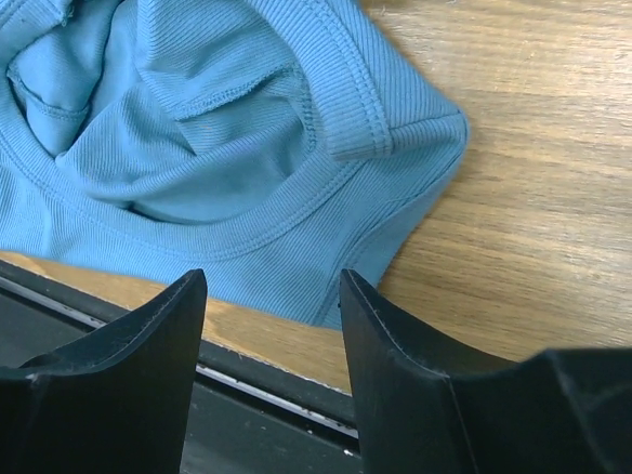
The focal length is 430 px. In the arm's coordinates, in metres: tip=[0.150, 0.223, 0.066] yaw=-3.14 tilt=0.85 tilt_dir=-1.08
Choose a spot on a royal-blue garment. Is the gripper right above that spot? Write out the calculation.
Royal-blue garment: at (169, 119)
Where the gripper would land: (320, 257)
Offset right in the picture ≈ -0.076 m
Offset up in the picture ≈ 0.062 m
Picture right, in the arm's axes = (cos(yaw), sin(yaw)) = (cos(-3.14), sin(-3.14)) = (-1.000, -0.002)
Picture up, in the arm's axes = (-sin(yaw), cos(yaw)) = (0.002, -1.000)
Move = offset right × picture right + offset up × picture up = -0.076 × (-1.000, -0.002) + 0.062 × (0.002, -1.000) = (0.076, -0.062) m
Target = tip + move = (0.150, 0.223) + (0.076, -0.062) = (0.226, 0.161) m
Length of the move = √(0.076² + (-0.062)²) = 0.098 m
Lined up (within 0.02 m)? 0.098 ≥ 0.02, so no
